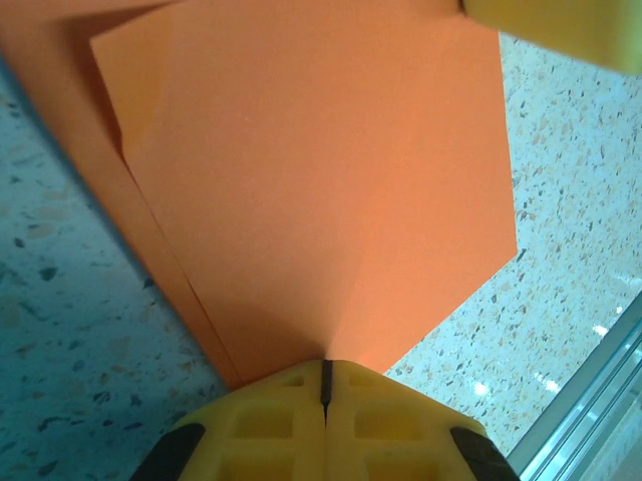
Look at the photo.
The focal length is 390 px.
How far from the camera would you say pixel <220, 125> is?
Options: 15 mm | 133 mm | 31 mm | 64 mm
64 mm
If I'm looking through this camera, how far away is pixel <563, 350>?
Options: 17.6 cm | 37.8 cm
17.6 cm
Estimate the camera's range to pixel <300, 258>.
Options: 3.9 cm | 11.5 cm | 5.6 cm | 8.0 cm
8.0 cm
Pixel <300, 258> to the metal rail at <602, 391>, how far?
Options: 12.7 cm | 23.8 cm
23.8 cm
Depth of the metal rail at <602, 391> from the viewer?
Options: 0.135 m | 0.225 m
0.225 m
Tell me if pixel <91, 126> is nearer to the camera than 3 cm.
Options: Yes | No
No
